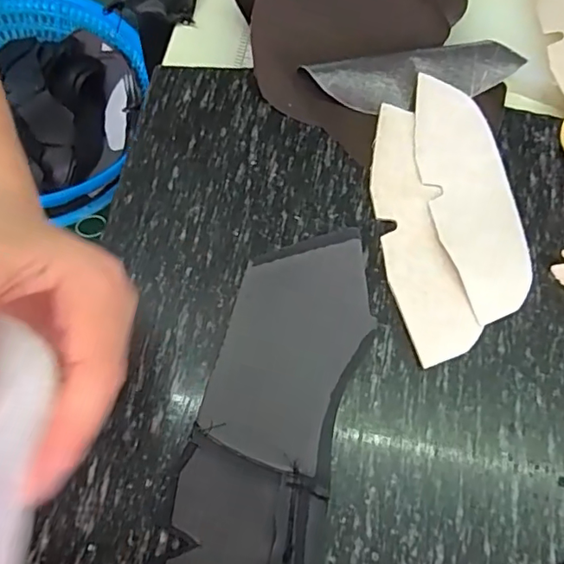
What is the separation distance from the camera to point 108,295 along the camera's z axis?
7.60 inches

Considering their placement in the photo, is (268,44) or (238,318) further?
(268,44)

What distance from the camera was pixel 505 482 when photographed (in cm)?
28.3

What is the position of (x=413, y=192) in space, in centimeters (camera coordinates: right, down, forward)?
(8.2, -5.6, 33.3)

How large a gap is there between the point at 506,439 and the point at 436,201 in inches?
5.66

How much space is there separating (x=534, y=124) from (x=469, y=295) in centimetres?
14.5

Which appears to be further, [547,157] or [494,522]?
[547,157]

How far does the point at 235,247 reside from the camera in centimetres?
31.4

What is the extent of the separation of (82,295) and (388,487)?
7.25 inches

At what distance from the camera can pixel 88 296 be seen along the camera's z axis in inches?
7.45

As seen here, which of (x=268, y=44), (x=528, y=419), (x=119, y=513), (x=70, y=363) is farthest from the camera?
(x=268, y=44)

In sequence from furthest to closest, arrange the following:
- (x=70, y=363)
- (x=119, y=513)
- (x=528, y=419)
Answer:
(x=528, y=419) → (x=119, y=513) → (x=70, y=363)

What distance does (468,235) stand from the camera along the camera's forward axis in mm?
325

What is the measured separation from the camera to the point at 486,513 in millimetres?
277

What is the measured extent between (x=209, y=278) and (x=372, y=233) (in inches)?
4.06

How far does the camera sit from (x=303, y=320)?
0.299 m

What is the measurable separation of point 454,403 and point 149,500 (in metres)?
0.169

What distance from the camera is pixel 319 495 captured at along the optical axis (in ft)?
0.868

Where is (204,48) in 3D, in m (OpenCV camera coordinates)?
(-0.057, -0.173, 0.393)

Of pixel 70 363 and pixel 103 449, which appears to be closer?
pixel 70 363

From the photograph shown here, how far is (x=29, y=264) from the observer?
0.194 m

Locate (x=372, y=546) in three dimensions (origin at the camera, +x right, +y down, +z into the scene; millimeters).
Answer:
(45, 132, 266)

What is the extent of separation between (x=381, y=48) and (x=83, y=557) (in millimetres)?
348
